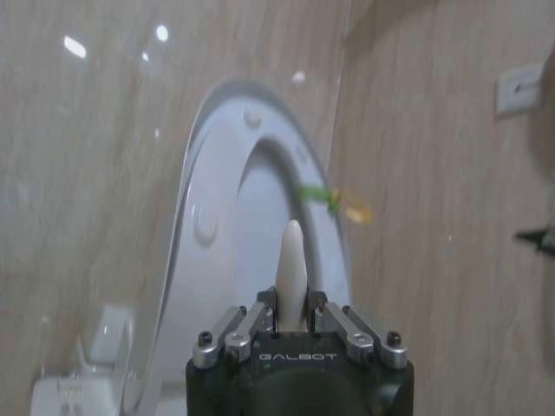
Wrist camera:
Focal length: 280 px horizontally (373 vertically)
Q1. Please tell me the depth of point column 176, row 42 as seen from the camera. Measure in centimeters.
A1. 72.9

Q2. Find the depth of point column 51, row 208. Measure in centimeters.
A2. 52.6

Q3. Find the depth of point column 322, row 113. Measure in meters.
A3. 1.090

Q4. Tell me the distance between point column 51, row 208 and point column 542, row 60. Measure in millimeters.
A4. 1120

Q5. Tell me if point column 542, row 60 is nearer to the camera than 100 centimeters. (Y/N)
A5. Y

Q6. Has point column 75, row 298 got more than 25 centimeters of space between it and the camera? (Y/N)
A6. Y

